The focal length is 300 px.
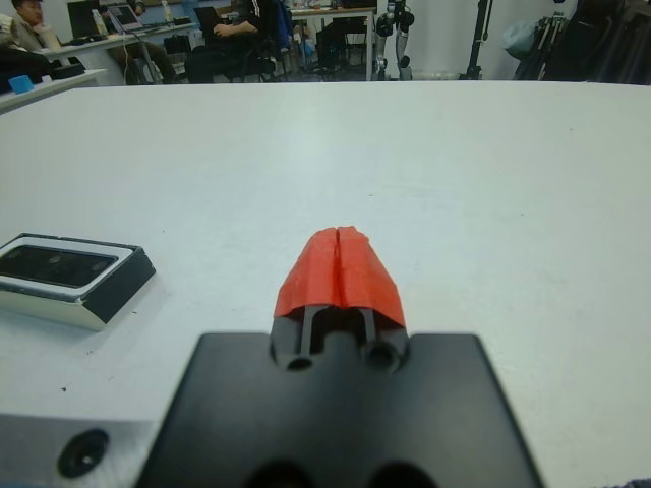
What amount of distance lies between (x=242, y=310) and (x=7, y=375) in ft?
0.381

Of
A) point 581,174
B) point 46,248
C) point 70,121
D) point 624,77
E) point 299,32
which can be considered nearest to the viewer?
point 46,248

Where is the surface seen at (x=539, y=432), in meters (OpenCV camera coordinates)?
(0.077, 0.064, 0.113)

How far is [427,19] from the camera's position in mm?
2502

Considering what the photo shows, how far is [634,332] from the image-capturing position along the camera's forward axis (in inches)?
5.68

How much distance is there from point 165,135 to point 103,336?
1.225ft

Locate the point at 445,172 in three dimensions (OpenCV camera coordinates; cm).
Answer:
(10.8, -9.0, 29.8)

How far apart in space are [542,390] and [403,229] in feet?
0.427

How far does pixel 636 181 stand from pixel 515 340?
0.814 ft

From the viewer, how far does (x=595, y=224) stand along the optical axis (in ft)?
0.716

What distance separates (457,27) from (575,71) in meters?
1.647

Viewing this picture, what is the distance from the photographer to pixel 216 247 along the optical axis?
0.708 feet

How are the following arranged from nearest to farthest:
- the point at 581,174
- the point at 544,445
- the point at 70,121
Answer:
1. the point at 544,445
2. the point at 581,174
3. the point at 70,121

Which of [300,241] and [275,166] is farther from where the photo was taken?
[275,166]

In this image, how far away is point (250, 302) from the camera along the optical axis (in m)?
0.173

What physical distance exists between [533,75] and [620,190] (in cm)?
210.7

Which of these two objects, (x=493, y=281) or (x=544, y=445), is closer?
(x=544, y=445)

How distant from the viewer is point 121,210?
0.266 meters

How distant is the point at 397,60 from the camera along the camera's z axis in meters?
2.259

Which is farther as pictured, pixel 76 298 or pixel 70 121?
pixel 70 121

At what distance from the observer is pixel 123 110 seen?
56.3 centimetres

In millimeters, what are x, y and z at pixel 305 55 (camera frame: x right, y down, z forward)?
(-275, -1924, 2798)

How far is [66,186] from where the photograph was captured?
0.315 m
